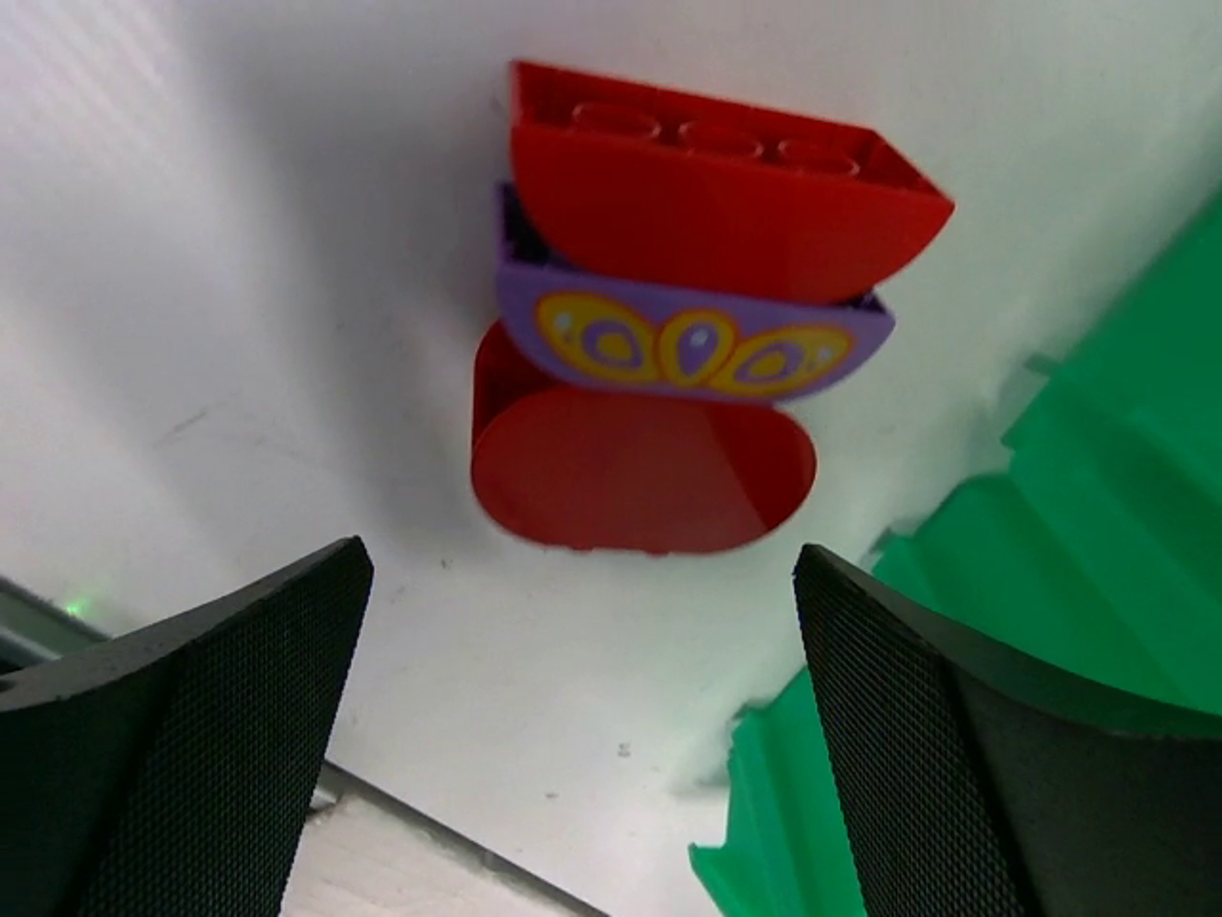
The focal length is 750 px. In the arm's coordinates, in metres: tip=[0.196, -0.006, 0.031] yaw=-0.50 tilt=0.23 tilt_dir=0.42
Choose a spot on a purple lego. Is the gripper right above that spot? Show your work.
Purple lego: at (592, 329)
Where the gripper would land: (578, 552)
Gap right in the picture: about 0.002 m
Gap up in the picture: about 0.055 m
Picture right, in the arm's axes = (cos(yaw), sin(yaw)) = (cos(-0.50), sin(-0.50)) = (0.878, -0.479)
Picture up, in the arm's axes = (-sin(yaw), cos(yaw)) = (0.479, 0.878)
Move = gap right * picture right + gap up * picture up = 0.002 * (0.878, -0.479) + 0.055 * (0.479, 0.878) = (0.028, 0.047) m
New position = tip + move = (0.196, -0.006) + (0.028, 0.047) = (0.224, 0.041) m
Distance to move = sqrt(0.028^2 + 0.047^2) = 0.055 m
Lined up (within 0.02 m)? 0.055 >= 0.02, so no
